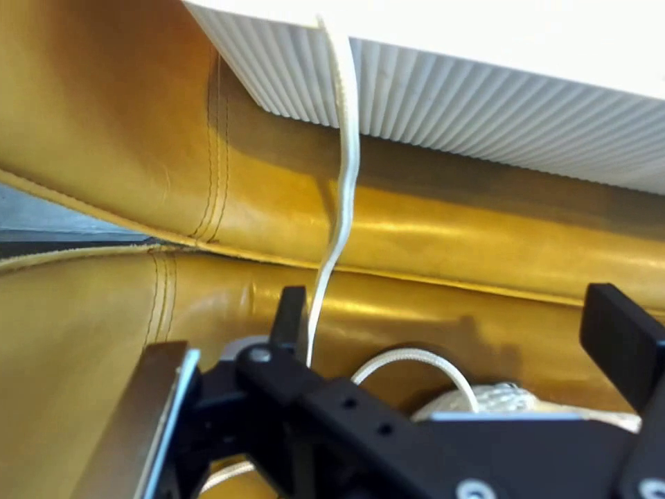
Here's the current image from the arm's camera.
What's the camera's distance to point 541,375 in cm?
31.7 centimeters
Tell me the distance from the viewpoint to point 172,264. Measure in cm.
29.5 centimeters
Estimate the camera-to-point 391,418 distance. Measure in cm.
8.7 centimeters
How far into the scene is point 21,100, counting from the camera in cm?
17.2 centimeters
